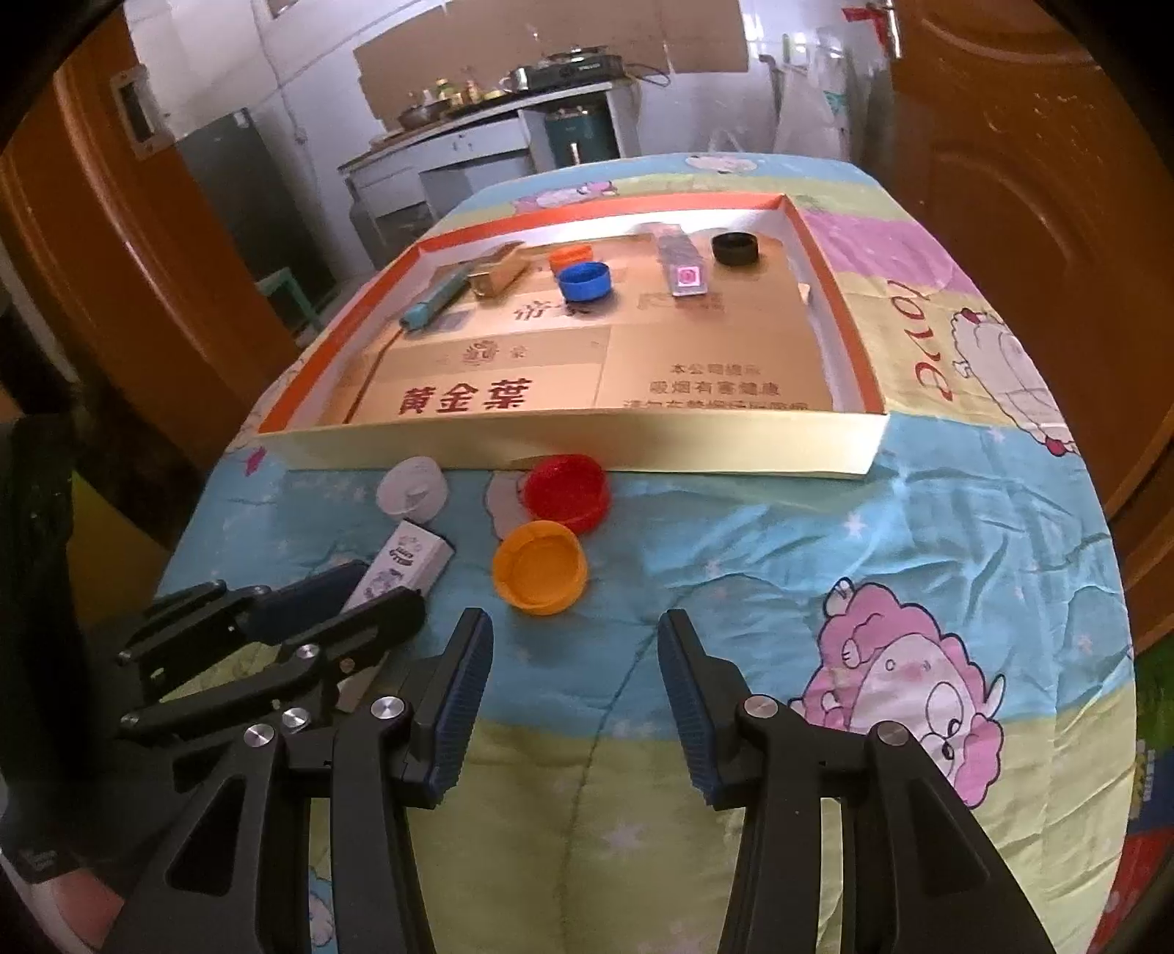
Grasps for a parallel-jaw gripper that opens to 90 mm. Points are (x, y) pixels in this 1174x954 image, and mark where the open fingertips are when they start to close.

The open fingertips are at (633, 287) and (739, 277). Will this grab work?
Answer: Yes

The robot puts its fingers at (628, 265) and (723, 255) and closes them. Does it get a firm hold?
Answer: Yes

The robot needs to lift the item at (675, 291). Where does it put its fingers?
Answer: [[643, 263], [707, 255]]

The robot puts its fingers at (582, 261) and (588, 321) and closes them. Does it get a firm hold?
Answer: Yes

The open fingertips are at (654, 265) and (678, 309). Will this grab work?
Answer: No

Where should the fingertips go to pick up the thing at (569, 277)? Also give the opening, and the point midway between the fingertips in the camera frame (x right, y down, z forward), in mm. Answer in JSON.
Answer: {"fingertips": [[543, 297], [630, 277]], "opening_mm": 52, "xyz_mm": [4, -125, 242]}

